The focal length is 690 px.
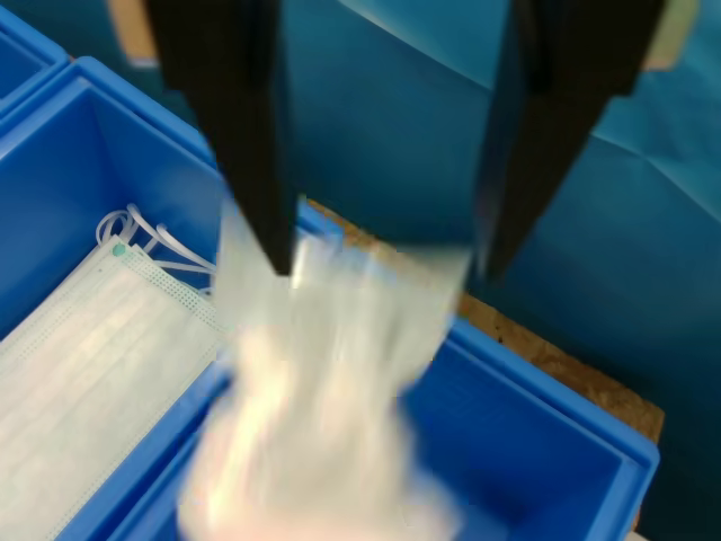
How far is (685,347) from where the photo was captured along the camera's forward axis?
1.496ft

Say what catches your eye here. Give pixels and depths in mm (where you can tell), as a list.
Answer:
- blue bin [540, 451]: 310 mm
- packet [328, 395]

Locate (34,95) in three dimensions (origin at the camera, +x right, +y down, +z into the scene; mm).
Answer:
(-146, -77, 311)

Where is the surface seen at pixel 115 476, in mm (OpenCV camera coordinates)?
(-87, 73, 246)

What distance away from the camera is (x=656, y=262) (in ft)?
1.38

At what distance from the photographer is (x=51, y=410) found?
35.2 cm

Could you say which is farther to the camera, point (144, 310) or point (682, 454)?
point (682, 454)

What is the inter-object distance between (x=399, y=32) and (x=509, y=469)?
0.789 ft

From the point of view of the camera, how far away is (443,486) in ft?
1.24

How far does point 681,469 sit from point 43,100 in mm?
520

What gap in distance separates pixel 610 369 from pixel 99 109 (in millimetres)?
386

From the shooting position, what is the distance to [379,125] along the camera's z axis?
1.481 ft

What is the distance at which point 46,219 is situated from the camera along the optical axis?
1.156 feet

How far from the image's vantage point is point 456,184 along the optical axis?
1.491 ft

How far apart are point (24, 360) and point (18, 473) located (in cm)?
5.9

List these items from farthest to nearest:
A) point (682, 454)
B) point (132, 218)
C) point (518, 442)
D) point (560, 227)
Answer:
point (682, 454), point (560, 227), point (132, 218), point (518, 442)

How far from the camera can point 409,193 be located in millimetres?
486
